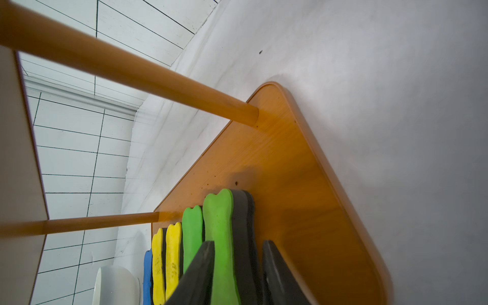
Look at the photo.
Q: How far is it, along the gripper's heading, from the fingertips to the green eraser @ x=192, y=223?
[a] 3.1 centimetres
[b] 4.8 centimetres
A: b
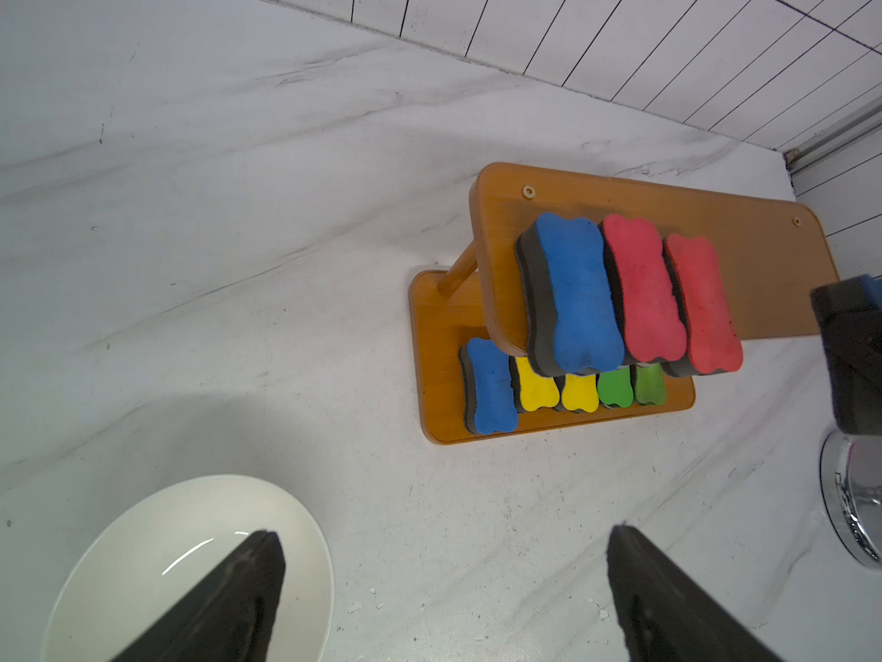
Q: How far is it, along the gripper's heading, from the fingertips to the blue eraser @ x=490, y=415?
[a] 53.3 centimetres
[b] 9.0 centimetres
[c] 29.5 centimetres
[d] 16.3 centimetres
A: d
